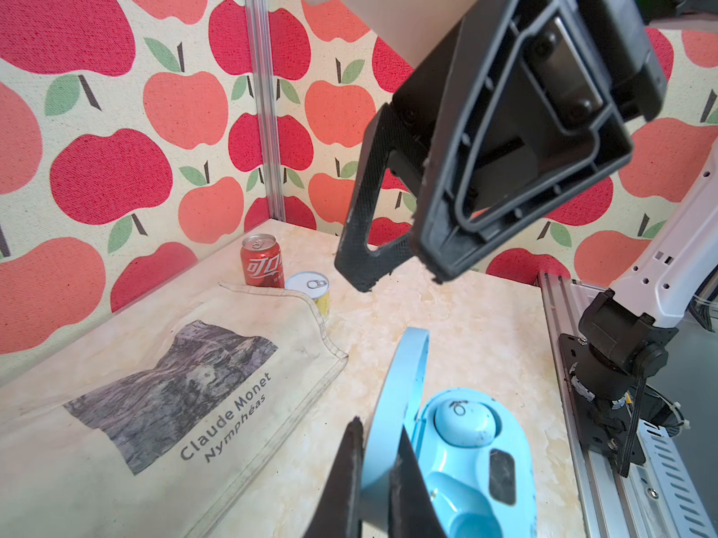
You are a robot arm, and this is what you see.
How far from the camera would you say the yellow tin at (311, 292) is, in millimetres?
That's 503 millimetres.
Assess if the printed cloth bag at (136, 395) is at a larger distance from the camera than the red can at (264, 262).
no
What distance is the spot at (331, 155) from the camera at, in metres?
The depth is 0.782 metres.
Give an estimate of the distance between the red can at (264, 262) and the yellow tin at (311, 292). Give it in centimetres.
That's roughly 8.9 centimetres.
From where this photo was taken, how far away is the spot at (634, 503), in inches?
Approximately 12.6 inches.
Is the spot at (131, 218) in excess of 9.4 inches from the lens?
yes
